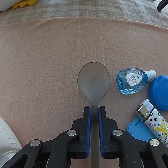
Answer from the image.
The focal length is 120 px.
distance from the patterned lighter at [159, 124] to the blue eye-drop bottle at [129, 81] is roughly 63 mm
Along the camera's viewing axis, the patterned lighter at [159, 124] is 111 mm out.
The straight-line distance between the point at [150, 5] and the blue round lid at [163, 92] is 219 mm.
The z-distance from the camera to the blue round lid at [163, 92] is 124 mm.
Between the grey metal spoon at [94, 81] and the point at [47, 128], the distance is 73 mm.
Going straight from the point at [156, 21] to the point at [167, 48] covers 75 mm.
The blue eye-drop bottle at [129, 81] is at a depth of 123 mm.
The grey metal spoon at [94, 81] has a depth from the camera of 124 mm.
